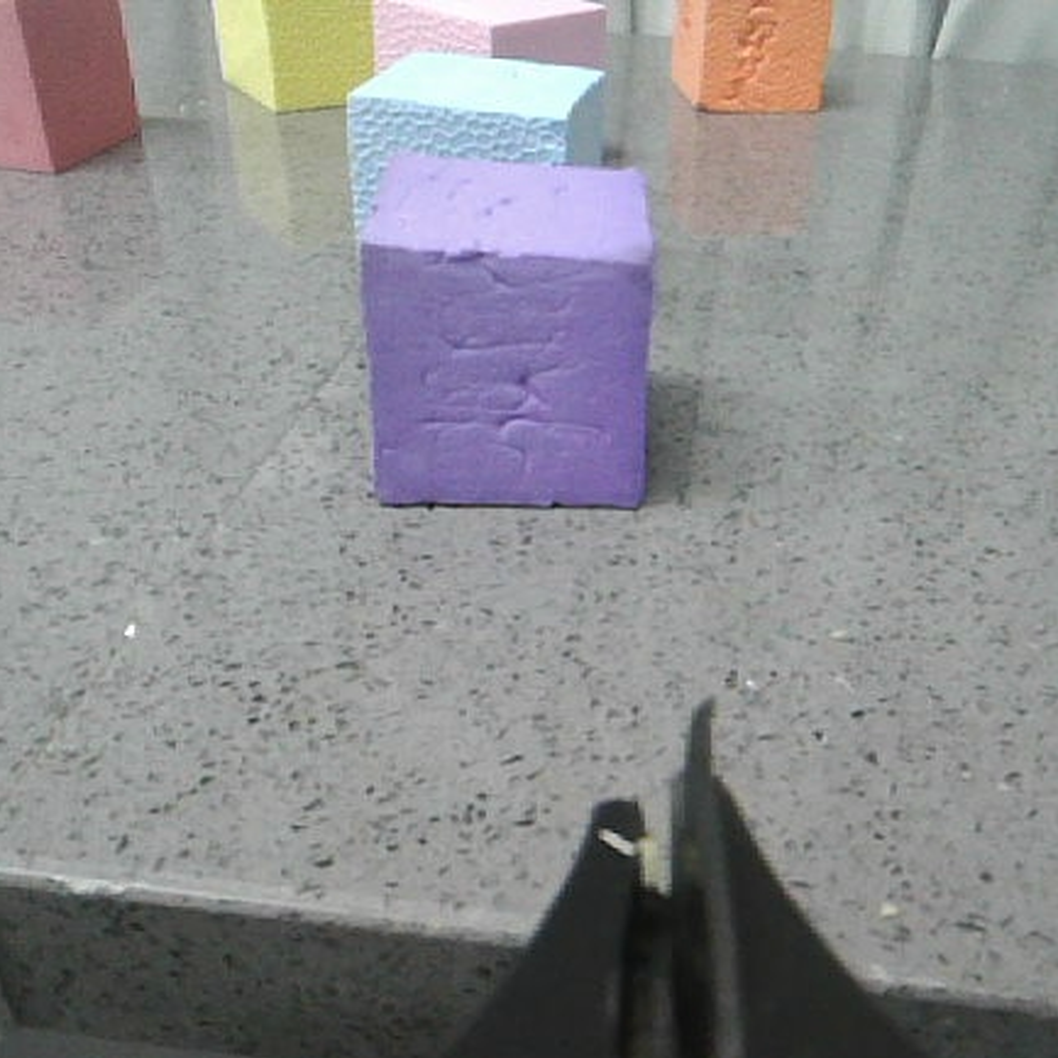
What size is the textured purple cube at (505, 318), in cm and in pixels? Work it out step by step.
Physical size ~ 7.8 cm
Edge pixels: (502, 504), (509, 165)
Apparent size = sqrt((509 - 502)**2 + (504 - 165)**2) = 339 px
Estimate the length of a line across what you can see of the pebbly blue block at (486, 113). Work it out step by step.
Physical size ~ 7.6 cm
Edge pixels: (351, 150), (601, 83)
Apparent size = sqrt((601 - 351)**2 + (150 - 83)**2) = 259 px
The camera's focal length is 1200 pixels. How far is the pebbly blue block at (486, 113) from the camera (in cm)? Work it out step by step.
Depth = focal length * physical size / apparent size = 1200 * 7.6 / 259 = 35.2 cm
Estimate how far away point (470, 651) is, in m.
0.23
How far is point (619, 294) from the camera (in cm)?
24.2
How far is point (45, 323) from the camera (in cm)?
33.4
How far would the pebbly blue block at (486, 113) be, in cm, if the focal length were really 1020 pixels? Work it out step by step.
Depth = focal length * physical size / apparent size = 1020 * 7.6 / 259 = 29.9 cm
